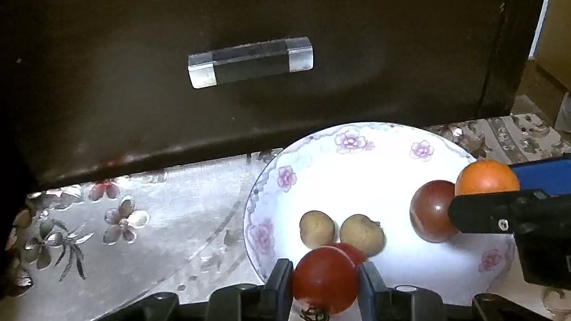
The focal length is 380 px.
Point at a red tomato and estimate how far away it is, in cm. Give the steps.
Location: (324, 281)
Opposite edges: (317, 308), (337, 248)
Size in pixels = √((337 − 317)² + (308 − 248)²) = 63 px
Real size ≈ 2.5 cm
Depth = focal length × real size ÷ size in pixels = 380 × 2.5 ÷ 63 = 15.1 cm
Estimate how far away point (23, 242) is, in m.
0.246
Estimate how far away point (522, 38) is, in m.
0.302
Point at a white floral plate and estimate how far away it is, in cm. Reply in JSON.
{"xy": [423, 271], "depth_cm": 23.8}
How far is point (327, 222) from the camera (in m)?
0.242
